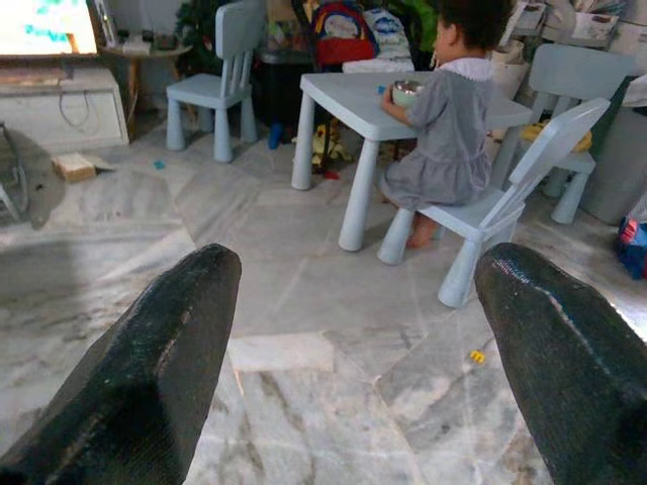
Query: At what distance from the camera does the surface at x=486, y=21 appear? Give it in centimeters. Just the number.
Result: 100.2
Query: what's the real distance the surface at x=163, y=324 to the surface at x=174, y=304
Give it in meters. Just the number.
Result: 0.005
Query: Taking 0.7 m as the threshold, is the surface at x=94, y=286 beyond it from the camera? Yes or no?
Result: Yes.
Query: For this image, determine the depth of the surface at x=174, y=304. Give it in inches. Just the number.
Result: 2.7
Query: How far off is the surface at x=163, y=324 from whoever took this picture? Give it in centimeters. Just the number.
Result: 6.5
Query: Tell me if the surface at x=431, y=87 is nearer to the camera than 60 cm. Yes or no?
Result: No.
